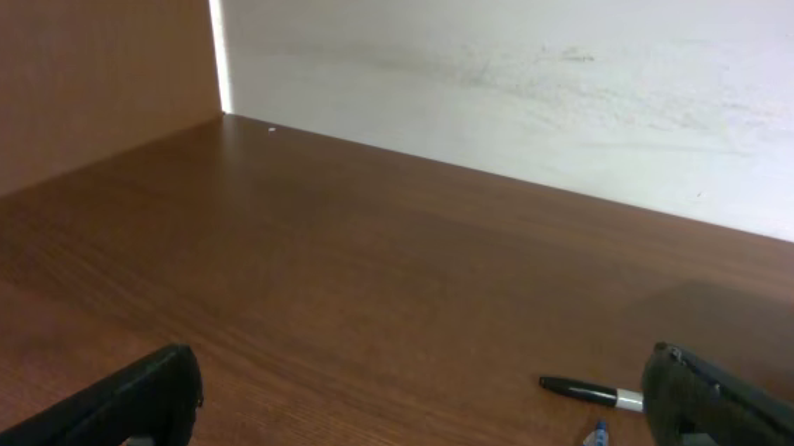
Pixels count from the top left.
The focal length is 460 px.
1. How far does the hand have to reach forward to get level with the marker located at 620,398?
Estimated 5.8 inches.
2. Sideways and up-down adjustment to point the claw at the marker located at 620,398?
Roughly 5.2 inches right and 7.1 inches down.
